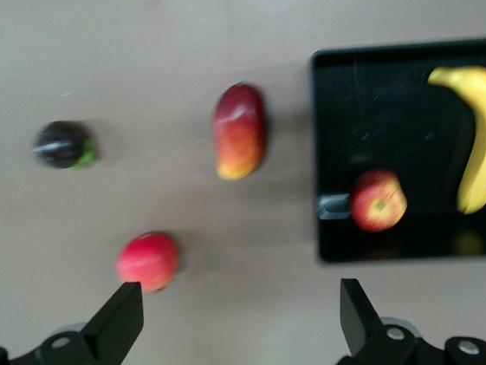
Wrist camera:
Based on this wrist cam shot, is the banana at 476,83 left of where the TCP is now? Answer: no
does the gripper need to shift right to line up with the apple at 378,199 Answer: yes
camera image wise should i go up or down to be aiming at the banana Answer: up
